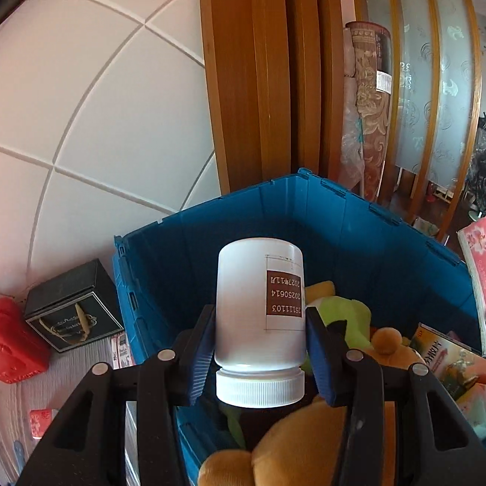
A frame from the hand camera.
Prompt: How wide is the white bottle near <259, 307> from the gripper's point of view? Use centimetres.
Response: 4.3

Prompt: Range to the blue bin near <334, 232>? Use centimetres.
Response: 42.3

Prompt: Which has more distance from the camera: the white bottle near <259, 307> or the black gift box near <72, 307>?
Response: black gift box

